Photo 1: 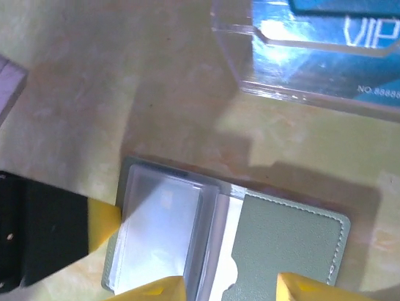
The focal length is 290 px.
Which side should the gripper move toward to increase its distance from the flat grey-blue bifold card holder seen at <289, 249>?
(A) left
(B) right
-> A
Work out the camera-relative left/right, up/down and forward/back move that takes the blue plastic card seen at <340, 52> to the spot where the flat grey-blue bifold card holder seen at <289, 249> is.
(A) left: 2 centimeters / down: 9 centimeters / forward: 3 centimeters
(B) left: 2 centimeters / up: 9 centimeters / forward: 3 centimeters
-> A
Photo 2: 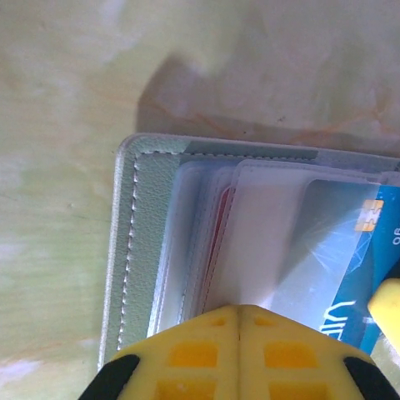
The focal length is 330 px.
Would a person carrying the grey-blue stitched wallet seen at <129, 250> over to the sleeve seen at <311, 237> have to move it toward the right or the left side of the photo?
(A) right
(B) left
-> A
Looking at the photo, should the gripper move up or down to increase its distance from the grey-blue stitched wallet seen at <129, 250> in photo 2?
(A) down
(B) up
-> A
